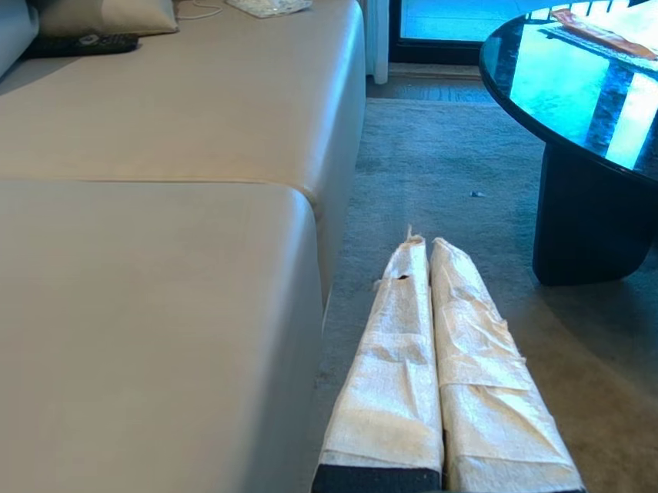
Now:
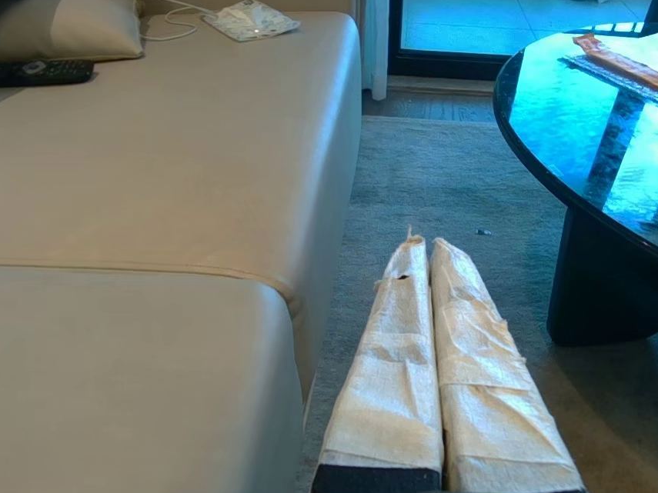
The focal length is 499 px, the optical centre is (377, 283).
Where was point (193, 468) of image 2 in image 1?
[251, 293]
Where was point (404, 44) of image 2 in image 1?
[403, 34]
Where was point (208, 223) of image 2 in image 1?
[245, 150]
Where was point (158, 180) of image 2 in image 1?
[202, 121]
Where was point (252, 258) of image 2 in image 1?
[282, 173]
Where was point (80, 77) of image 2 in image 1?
[127, 47]
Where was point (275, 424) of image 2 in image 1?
[305, 287]
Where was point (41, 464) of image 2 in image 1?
[142, 290]
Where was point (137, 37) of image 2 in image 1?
[172, 15]
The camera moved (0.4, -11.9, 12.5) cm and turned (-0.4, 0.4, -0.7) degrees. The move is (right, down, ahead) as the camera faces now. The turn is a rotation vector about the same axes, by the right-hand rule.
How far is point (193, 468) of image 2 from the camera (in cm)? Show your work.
In image 1: (251, 293)
Lens distortion: small
Corrected for the turn = (251, 293) rotated by (0.4, -0.4, 0.7) degrees = (247, 288)
Shift in y = 288 − 468 = -180 px
Pixels from centre = 288 − 283 = 5 px
Depth = (focal length × move down − pixels from centre × move ahead) / shift = (499 × (-11.9) − 5 × 12.5) / (-180) = (-5938.1 − 62.5) / (-180) = -6000.6 / (-180) = 33.3 cm
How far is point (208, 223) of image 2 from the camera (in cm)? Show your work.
In image 1: (245, 150)
Lens distortion: small
Corrected for the turn = (245, 150) rotated by (0.4, -0.4, 0.7) degrees = (243, 144)
Shift in y = 144 − 223 = -79 px
Pixels from centre = 144 − 283 = -139 px
Depth = (focal length × move down − pixels from centre × move ahead) / shift = (499 × (-11.9) − (-139) × 12.5) / (-79) = (-5938.1 − (-1737.5)) / (-79) = -4200.6 / (-79) = 53.2 cm
